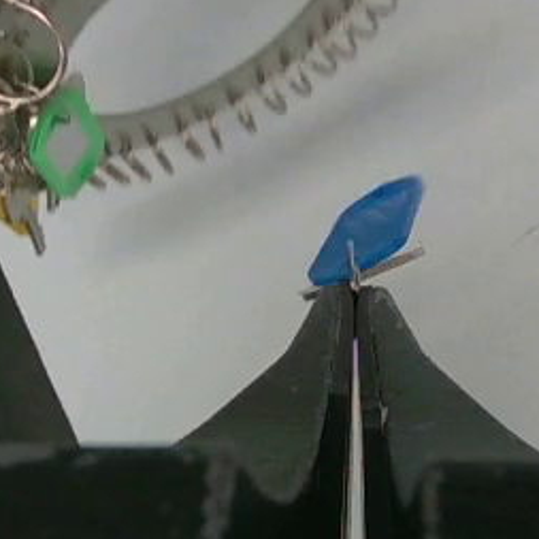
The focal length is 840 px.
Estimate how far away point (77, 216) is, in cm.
37.4
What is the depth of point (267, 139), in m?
0.39
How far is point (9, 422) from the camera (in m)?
0.35
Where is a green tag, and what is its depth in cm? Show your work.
Pixel: (67, 141)
Opposite edges: (33, 160), (101, 126)
Span in pixels = √((101 - 33)² + (160 - 126)²) = 76 px
Physical span ≈ 2.2 cm
Depth = focal length · physical span / span in pixels = 840 · 2.2 / 76 = 24.3 cm
